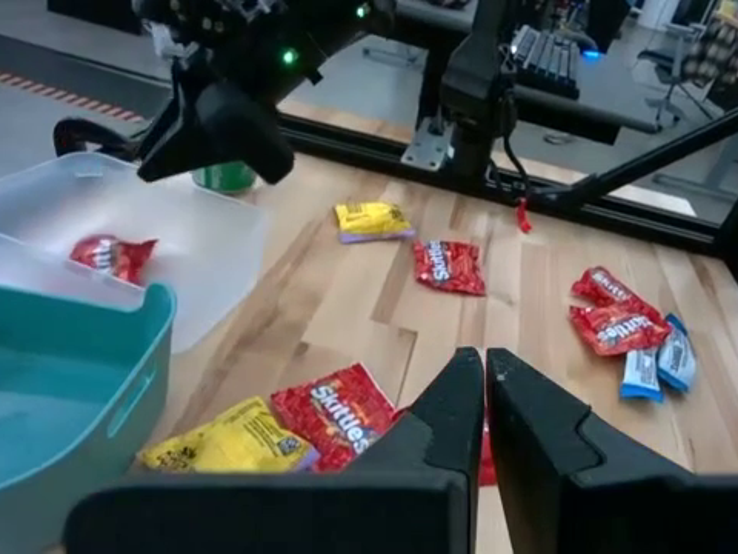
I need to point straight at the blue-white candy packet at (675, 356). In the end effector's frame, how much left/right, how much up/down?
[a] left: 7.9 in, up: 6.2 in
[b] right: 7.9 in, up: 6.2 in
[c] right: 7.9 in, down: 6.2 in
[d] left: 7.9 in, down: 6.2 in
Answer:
c
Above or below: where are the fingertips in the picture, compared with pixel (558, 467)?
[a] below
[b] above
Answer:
b
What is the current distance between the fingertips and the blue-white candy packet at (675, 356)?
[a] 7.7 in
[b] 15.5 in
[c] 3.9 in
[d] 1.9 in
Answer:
b
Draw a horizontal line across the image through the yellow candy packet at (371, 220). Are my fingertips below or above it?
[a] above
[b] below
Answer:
b
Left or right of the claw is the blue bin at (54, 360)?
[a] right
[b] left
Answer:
b
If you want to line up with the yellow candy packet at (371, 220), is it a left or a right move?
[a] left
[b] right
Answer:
a
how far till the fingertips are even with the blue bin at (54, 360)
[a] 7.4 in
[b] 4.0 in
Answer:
a
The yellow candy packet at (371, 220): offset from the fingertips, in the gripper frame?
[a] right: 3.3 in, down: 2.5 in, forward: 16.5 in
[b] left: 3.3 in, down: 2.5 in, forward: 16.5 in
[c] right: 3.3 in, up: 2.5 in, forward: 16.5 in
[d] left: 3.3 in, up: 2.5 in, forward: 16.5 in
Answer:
b
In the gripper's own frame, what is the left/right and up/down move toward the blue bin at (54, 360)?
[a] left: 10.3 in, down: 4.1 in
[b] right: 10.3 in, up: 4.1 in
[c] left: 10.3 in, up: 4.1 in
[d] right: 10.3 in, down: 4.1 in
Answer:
a
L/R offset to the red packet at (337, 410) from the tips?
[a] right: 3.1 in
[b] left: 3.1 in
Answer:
b
